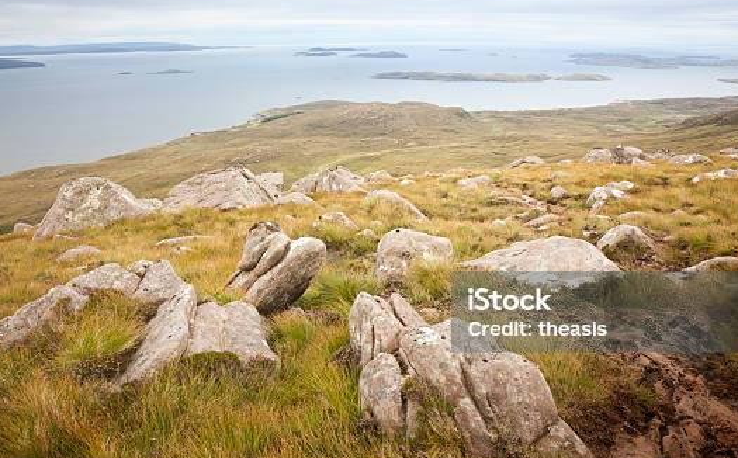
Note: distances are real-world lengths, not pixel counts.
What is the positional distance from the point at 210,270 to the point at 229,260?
125 centimetres

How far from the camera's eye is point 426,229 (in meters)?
14.9

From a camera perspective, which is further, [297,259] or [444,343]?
[297,259]

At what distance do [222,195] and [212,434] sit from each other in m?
22.3

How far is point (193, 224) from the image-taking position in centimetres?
2029

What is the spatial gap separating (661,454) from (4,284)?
605 inches

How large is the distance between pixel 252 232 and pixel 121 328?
4695mm

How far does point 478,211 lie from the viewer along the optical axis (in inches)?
756

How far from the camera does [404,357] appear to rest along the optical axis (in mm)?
5010

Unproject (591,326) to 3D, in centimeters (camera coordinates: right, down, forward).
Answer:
(353, 155, 715)

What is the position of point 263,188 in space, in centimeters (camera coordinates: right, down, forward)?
(-650, -247, 2789)

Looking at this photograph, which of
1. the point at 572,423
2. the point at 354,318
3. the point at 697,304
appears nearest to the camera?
the point at 572,423

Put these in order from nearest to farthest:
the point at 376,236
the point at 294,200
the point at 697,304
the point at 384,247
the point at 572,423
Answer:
the point at 572,423 < the point at 697,304 < the point at 384,247 < the point at 376,236 < the point at 294,200

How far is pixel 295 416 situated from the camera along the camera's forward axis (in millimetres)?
4461

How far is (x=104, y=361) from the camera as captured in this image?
5643 mm

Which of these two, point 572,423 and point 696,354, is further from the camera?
point 696,354

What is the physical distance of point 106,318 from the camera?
675 cm

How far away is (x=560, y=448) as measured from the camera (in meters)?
4.04

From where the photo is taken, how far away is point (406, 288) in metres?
9.01

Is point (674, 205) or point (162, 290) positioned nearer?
point (162, 290)

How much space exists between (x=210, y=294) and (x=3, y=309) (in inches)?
213

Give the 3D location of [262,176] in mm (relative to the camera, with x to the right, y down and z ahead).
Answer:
(-8646, -4268, 36579)

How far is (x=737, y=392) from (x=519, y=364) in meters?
2.98
